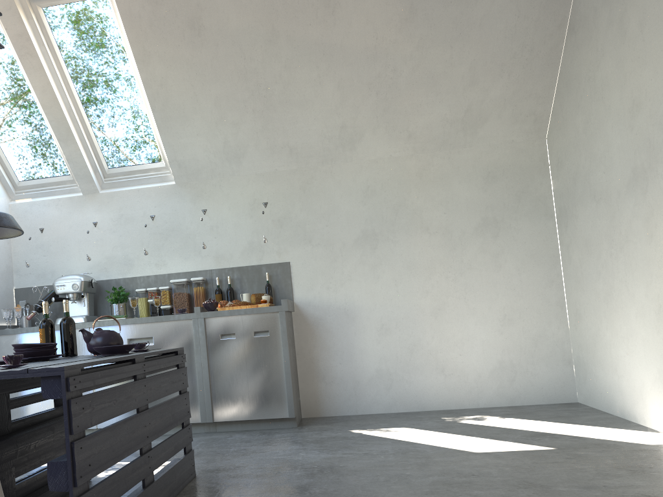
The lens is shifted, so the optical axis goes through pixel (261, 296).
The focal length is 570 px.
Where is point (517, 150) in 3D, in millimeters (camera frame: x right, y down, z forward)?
(2327, -1322, 5115)

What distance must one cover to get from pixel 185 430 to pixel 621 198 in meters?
3.30

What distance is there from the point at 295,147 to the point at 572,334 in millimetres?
2946

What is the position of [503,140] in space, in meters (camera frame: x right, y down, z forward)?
(2.20, -1.41, 5.12)

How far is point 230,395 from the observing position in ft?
16.0

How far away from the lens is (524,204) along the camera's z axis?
5.09 m

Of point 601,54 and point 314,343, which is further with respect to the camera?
point 314,343

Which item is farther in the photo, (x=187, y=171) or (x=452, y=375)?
(x=187, y=171)

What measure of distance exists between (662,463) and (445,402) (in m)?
2.21

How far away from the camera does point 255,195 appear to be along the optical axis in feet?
17.9

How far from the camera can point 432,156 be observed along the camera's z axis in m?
5.23

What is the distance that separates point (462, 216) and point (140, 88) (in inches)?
123

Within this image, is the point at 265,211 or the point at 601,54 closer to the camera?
the point at 601,54

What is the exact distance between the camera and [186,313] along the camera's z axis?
5040mm

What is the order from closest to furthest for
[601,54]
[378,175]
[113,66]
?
[601,54], [113,66], [378,175]

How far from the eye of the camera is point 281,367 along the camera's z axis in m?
4.82

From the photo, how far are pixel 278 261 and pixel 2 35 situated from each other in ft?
10.1

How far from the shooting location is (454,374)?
5.12 meters

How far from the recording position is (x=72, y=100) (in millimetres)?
5180

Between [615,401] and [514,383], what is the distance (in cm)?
89

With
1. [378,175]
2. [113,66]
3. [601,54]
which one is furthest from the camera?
[378,175]

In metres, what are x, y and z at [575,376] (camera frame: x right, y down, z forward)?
(2.74, 0.70, 4.97)

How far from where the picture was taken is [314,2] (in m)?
4.38
